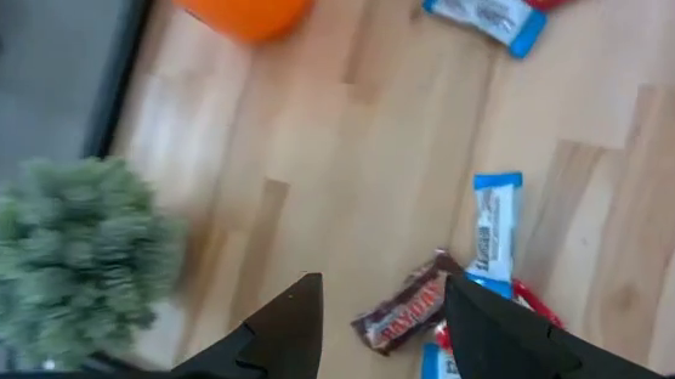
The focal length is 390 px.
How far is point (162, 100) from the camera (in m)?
0.395
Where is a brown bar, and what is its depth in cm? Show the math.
Pixel: (402, 318)
Opposite edges: (367, 346), (460, 266)
Span in the image = sqrt((460 - 367)^2 + (346 - 266)^2) = 123 px
True span ≈ 9.0 cm
Distance from the camera = focal length * true span / span in the image = 390 * 9.0 / 123 = 28.5 cm
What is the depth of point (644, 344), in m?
0.256
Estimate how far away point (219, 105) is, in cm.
37.4
